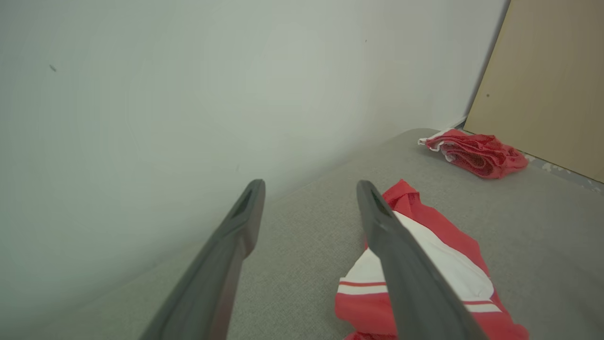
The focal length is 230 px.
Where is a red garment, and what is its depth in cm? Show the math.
Position in the image: (477, 152)
Opposite edges: (439, 133), (517, 171)
Size in the image = √((517 - 439)² + (171 - 133)²) = 87 px
Actual size ≈ 15.5 cm
Depth = focal length · actual size / size in the image = 230 · 15.5 / 87 = 41.0 cm
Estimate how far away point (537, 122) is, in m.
0.955
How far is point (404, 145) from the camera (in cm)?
53.4
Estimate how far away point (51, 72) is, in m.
0.260
